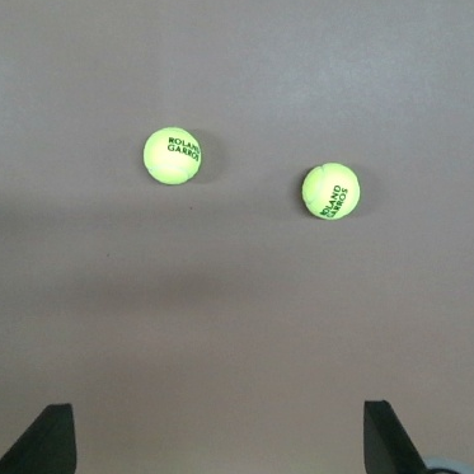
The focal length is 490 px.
Where does the yellow-green tennis ball at (170, 148) sit, left or right, with respect to the gripper?
[A] right [B] left
[B]

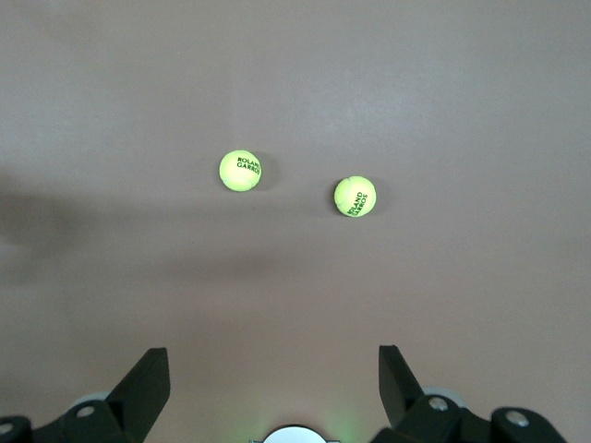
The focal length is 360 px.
Where does the yellow-green tennis ball at (238, 166) sit, left or right, with respect to the gripper?
[A] right [B] left
[B]

